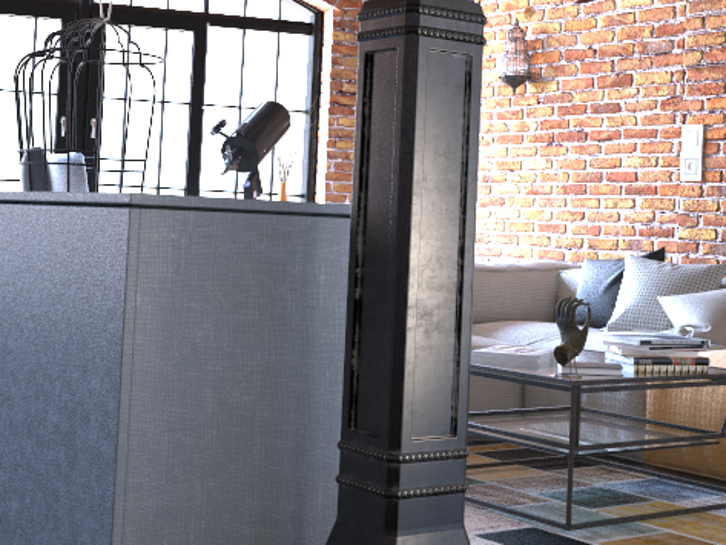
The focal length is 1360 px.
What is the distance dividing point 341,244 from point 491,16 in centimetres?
521

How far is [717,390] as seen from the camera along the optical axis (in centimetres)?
456

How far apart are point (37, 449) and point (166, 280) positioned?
0.44m

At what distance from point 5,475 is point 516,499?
1.96 metres

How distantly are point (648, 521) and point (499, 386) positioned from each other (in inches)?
57.2

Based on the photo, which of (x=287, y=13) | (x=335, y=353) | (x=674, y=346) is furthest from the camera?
(x=287, y=13)

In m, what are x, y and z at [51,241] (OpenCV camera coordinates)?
(-0.53, -0.05, 2.38)

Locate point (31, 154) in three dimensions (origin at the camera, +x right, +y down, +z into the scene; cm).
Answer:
(-151, -54, 628)

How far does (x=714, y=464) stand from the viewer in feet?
15.0

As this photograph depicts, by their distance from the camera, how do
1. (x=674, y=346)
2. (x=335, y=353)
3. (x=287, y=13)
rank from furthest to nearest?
(x=287, y=13) > (x=674, y=346) > (x=335, y=353)

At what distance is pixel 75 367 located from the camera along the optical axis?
89.6 inches

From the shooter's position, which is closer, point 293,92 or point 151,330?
point 151,330

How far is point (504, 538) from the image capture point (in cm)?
360

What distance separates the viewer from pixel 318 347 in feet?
7.67

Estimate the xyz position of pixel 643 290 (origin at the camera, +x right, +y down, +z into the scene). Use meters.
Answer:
(1.16, 0.08, 5.61)

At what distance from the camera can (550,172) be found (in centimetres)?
694

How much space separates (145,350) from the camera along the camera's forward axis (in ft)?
7.07

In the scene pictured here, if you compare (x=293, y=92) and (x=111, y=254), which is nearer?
(x=111, y=254)

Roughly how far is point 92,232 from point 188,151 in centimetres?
609

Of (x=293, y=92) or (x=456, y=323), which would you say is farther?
(x=293, y=92)

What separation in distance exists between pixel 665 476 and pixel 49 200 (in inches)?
106

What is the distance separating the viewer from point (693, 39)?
6.14m

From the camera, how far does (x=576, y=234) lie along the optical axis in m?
6.77
